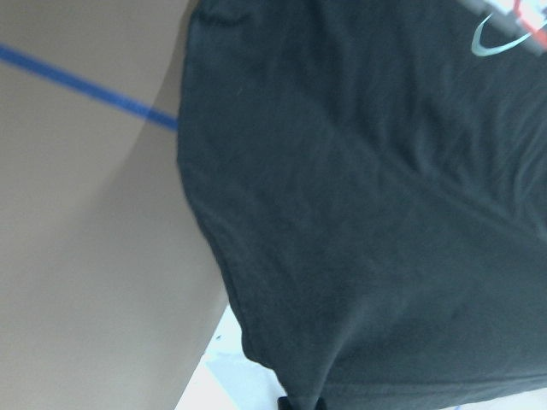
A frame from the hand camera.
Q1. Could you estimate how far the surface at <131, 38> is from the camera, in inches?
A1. 10.7 in.

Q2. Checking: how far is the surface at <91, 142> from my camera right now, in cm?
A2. 29.0 cm.

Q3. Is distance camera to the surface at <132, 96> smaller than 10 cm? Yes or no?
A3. No.

